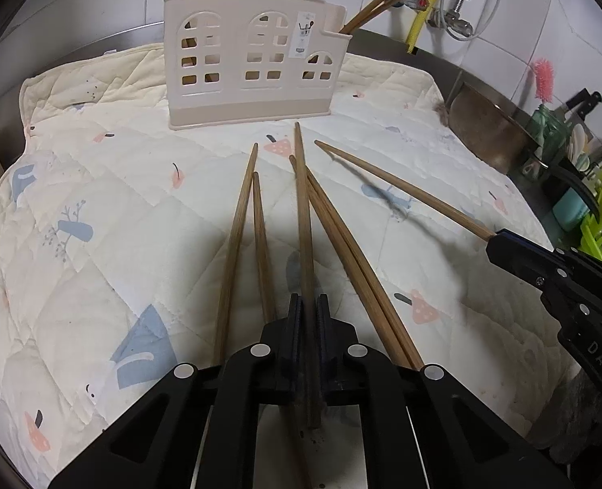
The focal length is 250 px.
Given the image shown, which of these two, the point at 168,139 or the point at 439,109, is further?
the point at 439,109

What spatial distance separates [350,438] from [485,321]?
12.7 cm

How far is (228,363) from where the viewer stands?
7.2cm

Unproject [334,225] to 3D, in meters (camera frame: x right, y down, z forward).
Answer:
(0.022, -0.012, 0.164)

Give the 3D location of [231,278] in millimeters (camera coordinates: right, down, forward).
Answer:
(-38, 19, 133)

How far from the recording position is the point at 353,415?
0.326 feet

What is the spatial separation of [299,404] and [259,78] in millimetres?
261

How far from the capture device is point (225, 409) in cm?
5.3

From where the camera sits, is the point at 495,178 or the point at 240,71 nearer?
the point at 240,71

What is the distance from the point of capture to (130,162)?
0.18 meters

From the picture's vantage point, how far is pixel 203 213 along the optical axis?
0.517 feet

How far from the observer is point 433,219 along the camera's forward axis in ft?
0.63

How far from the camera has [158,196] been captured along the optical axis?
0.16 m

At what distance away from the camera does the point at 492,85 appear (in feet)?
1.14

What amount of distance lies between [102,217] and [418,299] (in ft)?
0.75

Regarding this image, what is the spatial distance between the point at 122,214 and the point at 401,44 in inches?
19.52

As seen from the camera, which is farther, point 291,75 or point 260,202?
point 291,75
